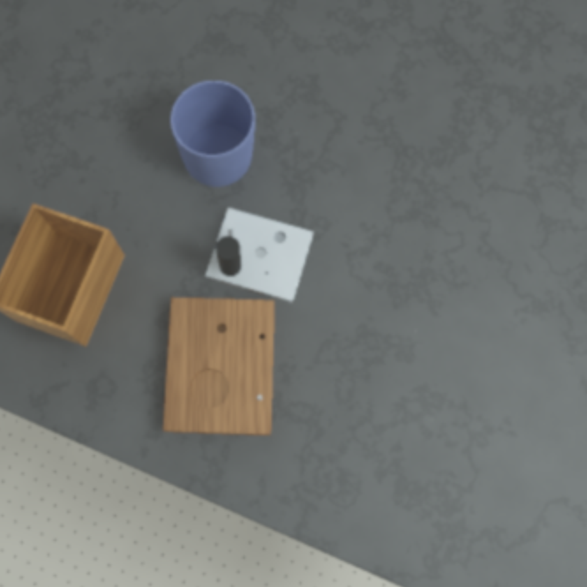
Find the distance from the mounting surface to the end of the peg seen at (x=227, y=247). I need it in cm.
Roughly 6.1 cm
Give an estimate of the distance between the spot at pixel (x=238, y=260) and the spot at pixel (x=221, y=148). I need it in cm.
Roughly 15.6 cm
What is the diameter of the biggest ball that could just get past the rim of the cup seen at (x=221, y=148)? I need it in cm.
Roughly 8.0 cm
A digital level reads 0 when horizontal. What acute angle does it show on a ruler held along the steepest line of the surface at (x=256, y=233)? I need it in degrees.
Roughly 0 degrees
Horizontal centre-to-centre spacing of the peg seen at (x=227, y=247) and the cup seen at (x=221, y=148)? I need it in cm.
Roughly 13.4 cm
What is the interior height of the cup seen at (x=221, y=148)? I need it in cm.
Roughly 8.0 cm
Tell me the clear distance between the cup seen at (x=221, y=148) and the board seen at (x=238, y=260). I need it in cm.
Roughly 2.9 cm
